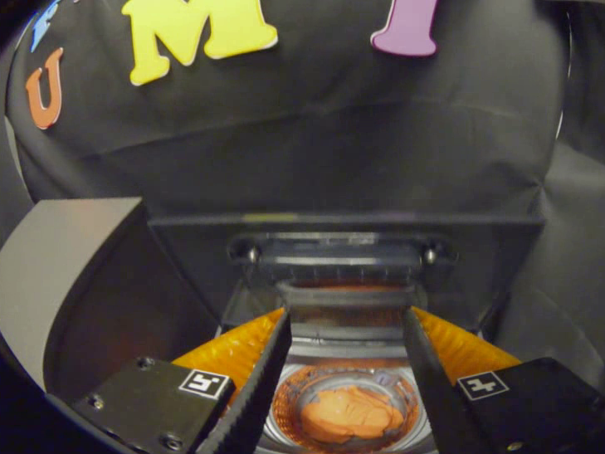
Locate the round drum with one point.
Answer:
(289, 404)

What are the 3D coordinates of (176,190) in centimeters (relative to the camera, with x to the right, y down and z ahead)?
(-32.8, -9.8, 62.4)

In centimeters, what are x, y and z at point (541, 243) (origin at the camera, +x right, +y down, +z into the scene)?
(54.6, 5.9, 43.5)

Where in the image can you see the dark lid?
[346, 248]

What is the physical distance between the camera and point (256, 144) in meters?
0.523

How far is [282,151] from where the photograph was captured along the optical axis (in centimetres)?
53.2

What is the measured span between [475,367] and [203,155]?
23.89 inches

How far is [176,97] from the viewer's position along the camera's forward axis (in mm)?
449

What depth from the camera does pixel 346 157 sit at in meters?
0.527

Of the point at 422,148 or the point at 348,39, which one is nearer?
the point at 348,39

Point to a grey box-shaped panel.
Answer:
(63, 273)

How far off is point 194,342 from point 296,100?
1.627 ft

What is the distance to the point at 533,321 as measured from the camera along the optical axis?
44.8cm

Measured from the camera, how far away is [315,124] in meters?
0.483

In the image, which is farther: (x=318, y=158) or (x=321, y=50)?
(x=318, y=158)

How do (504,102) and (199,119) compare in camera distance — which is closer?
(504,102)

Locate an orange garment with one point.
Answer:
[350,416]

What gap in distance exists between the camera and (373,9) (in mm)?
290

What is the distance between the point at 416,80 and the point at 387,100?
0.072 m

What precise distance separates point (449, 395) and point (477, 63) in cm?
55.4

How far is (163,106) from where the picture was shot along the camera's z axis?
46.3cm
